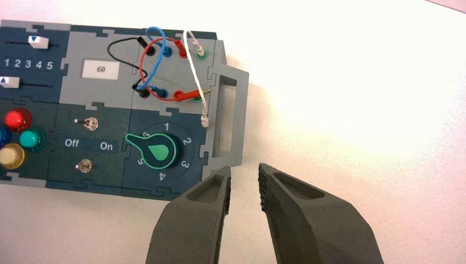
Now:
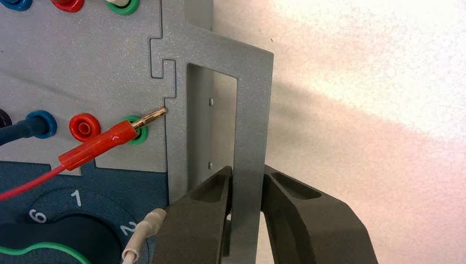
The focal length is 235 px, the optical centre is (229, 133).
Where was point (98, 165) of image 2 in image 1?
[179, 111]
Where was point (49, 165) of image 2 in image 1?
[158, 111]
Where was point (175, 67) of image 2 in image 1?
[216, 76]
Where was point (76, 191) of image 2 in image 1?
[167, 123]
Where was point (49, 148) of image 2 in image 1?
[161, 104]
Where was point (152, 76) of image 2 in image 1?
[207, 78]
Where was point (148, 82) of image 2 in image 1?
[205, 80]
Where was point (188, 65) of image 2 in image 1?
[220, 76]
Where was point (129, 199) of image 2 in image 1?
[190, 127]
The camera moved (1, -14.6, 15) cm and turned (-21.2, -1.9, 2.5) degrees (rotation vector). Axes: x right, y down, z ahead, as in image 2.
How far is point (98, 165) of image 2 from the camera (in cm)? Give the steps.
In image 1: (179, 111)
Lens distortion: small
Corrected for the turn = (179, 111) rotated by (21.2, 1.9, -2.5) degrees = (179, 19)
Shift in y = 19 - 165 = -146 px
Pixels from centre = 19 - 133 = -114 px
Depth = (focal length · move down - pixels from centre · move ahead) / shift = (235 · (-14.6) - (-114) · 15) / (-146) = (-3431 - (-1710)) / (-146) = -1721 / (-146) = 11.8 cm
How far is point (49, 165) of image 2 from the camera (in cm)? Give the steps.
In image 1: (158, 111)
Lens distortion: small
Corrected for the turn = (158, 111) rotated by (21.2, 1.9, -2.5) degrees = (156, 20)
Shift in y = 20 - 165 = -145 px
Pixels from centre = 20 - 133 = -113 px
Depth = (focal length · move down - pixels from centre · move ahead) / shift = (235 · (-14.6) - (-113) · 15) / (-145) = (-3431 - (-1695)) / (-145) = -1736 / (-145) = 12.0 cm
